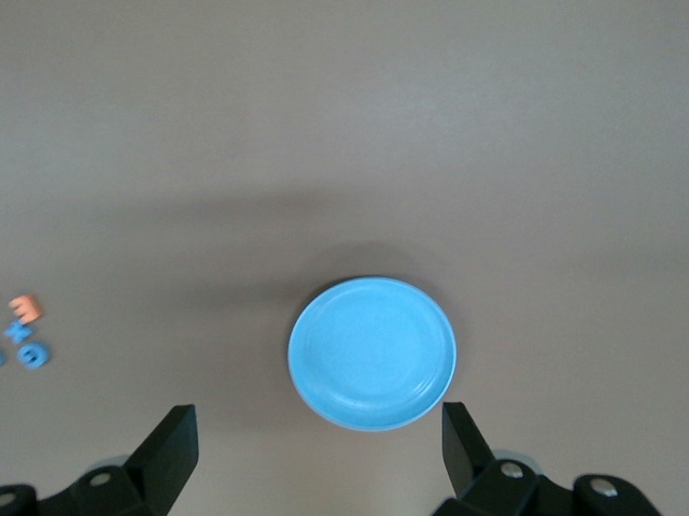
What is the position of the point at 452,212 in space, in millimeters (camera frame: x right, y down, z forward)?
(120, -54, 472)

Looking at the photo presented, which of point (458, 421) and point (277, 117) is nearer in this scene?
point (458, 421)

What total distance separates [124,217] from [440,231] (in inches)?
14.48

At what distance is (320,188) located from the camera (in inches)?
18.50

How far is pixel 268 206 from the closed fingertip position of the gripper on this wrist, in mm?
344

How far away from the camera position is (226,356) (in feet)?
1.714

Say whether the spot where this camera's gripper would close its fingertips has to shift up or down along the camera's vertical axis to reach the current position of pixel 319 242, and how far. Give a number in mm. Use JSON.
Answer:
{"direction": "up", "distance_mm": 80}

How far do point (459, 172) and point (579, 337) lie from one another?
25.2 centimetres

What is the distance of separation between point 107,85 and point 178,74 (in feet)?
0.263

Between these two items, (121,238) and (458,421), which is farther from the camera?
(121,238)

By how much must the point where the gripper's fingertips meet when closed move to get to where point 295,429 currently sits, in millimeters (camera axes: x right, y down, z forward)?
(-57, 164, 382)

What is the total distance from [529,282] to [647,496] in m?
0.353

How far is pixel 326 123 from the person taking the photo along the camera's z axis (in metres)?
0.452

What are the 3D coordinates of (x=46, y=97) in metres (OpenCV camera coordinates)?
(-0.330, -0.179, 0.453)

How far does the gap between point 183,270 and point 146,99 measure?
0.195m

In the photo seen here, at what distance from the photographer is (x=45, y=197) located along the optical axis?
1.574 feet

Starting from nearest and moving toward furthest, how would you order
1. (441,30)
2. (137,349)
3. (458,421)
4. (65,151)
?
(458,421), (441,30), (65,151), (137,349)

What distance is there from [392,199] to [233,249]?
194mm

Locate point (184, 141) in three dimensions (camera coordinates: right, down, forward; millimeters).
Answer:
(-180, -132, 461)

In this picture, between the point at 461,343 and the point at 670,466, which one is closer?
the point at 461,343

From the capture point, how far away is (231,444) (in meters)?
0.553

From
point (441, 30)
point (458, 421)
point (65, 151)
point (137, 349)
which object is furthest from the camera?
point (137, 349)

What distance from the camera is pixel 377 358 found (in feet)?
1.685

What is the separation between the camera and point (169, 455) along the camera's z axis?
0.408 feet

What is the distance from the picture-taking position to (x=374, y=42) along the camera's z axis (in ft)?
1.414

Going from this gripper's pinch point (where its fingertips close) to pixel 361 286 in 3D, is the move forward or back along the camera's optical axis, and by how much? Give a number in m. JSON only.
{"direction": "forward", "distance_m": 0.319}

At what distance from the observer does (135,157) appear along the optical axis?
1.530 ft
